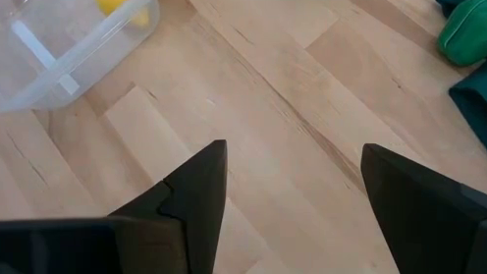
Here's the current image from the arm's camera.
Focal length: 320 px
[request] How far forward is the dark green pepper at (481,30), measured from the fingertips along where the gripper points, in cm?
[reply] 15.8
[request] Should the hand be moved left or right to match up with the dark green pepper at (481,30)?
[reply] right
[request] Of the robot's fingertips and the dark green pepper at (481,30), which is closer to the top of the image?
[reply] the dark green pepper at (481,30)
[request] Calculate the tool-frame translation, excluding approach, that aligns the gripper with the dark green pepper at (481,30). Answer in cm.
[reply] right by 16.2 / up by 2.1
